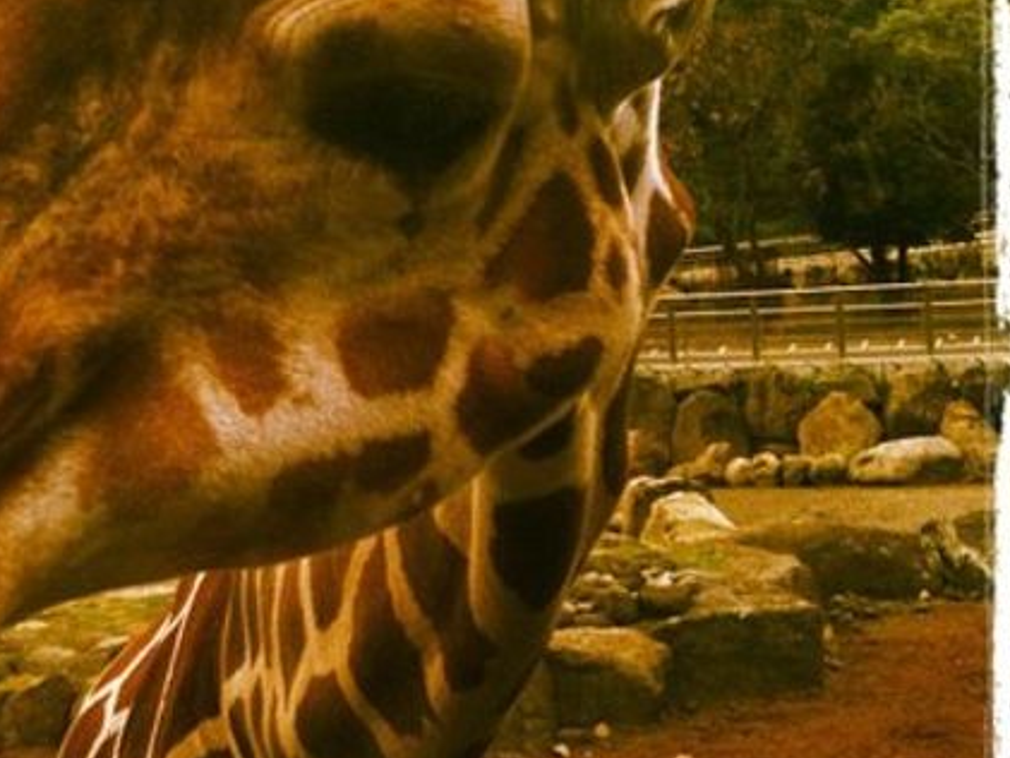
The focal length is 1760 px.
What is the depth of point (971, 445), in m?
6.852
